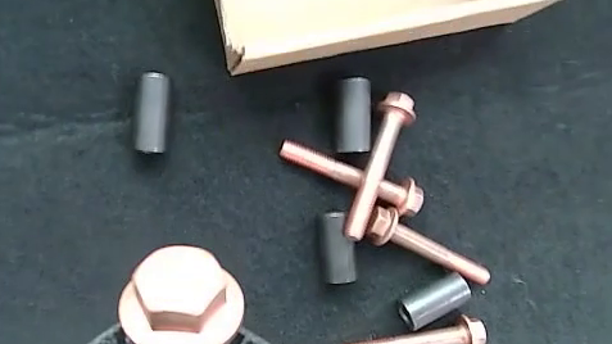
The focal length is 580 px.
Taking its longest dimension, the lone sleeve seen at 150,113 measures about 3.9 centimetres.
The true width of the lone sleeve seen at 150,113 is 1.7 centimetres.
